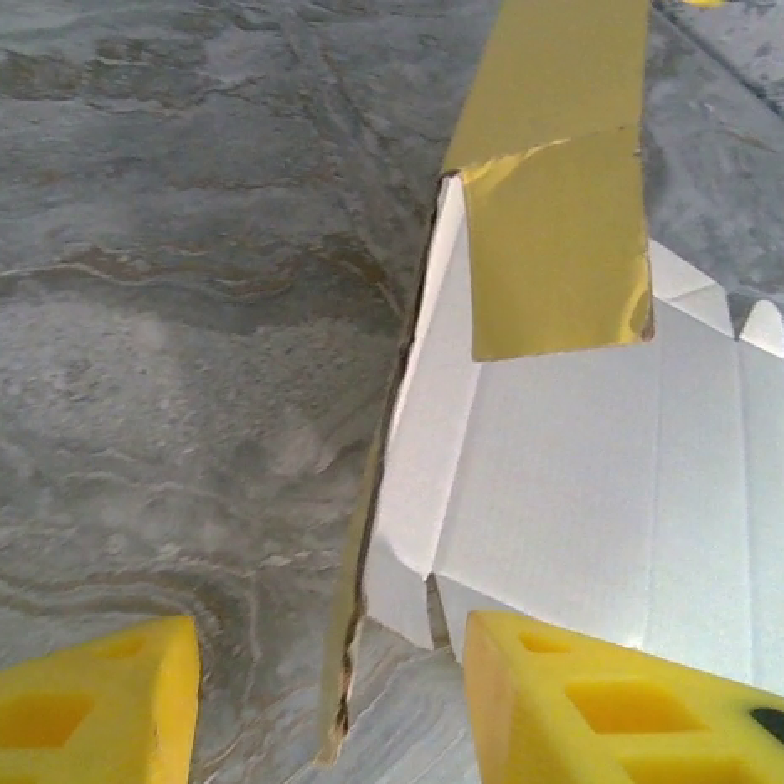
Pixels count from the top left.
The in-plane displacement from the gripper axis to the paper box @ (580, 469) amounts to 10.0 centimeters to the right and 6.4 centimeters down.
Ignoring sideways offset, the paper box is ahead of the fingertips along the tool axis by 15.4 centimeters.
